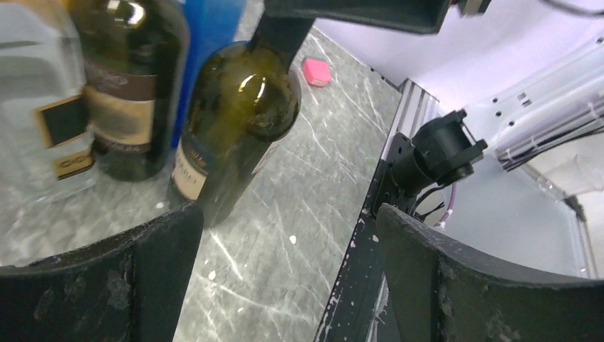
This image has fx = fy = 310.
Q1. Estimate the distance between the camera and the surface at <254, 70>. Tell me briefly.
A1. Approximately 0.185m.

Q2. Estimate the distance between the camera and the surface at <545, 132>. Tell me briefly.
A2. Approximately 0.626m.

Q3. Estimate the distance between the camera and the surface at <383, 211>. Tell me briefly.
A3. Approximately 0.139m.

